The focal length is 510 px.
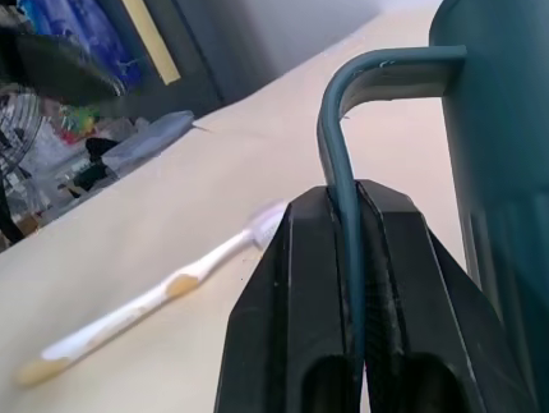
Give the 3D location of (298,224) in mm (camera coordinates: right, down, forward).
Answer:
(4, 3, 77)

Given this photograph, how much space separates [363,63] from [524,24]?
2.9cm

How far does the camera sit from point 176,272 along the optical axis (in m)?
0.332

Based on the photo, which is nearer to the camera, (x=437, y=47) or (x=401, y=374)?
(x=401, y=374)

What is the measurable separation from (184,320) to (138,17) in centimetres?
73.4

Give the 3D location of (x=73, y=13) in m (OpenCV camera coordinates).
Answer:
(-0.381, -0.368, 0.966)

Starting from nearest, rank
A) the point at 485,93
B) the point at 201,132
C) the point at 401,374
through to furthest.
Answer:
the point at 401,374, the point at 485,93, the point at 201,132

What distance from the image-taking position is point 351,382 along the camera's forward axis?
0.208 ft

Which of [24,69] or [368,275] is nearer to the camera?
[368,275]

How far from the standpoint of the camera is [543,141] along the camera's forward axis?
0.263 feet

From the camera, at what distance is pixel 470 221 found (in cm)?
9.5

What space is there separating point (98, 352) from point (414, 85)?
295mm

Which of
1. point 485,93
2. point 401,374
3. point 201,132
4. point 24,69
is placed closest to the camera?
point 401,374

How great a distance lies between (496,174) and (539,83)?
0.056ft

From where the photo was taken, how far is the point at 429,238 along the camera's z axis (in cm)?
7.6

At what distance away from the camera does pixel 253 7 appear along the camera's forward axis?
0.986m

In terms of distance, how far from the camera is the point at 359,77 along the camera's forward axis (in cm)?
9.2

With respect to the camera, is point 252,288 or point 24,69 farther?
point 24,69

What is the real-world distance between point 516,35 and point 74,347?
31.2cm

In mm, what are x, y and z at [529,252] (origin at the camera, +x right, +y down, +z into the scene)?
(42, 8, 81)

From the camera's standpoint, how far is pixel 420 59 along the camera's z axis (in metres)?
0.092

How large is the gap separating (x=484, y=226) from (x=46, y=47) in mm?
191

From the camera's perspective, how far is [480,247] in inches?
3.61
